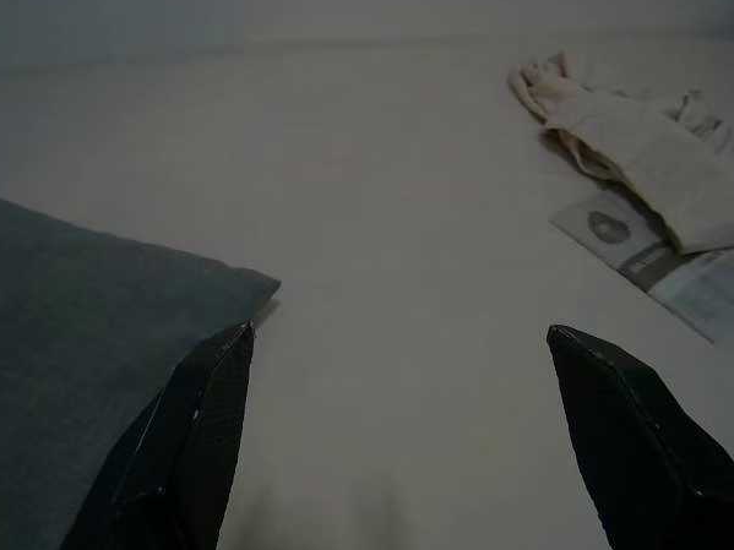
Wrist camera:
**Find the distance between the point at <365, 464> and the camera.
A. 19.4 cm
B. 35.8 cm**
B

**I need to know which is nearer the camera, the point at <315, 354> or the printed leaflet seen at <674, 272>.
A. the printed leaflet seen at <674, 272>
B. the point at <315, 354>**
B

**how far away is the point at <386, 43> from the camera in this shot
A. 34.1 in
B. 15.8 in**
A

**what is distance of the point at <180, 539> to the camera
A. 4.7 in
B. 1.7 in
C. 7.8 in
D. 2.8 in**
D

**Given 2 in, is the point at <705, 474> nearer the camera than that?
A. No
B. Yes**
A

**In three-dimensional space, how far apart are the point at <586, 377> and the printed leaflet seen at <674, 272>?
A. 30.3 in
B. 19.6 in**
B

